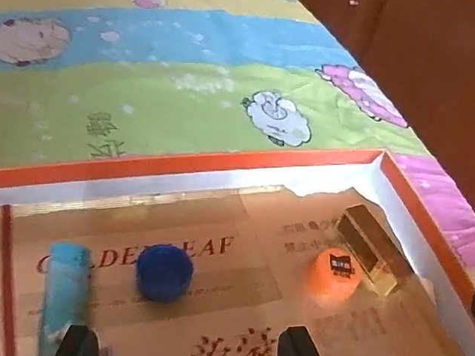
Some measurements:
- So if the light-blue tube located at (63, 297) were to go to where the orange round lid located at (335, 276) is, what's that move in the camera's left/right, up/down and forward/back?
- 146 millimeters to the right, 6 millimeters up, 34 millimeters forward
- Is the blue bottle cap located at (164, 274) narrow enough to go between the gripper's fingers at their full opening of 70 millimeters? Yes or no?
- yes
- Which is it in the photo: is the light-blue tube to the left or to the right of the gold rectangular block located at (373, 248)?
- left
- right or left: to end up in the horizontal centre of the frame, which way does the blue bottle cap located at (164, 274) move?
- right
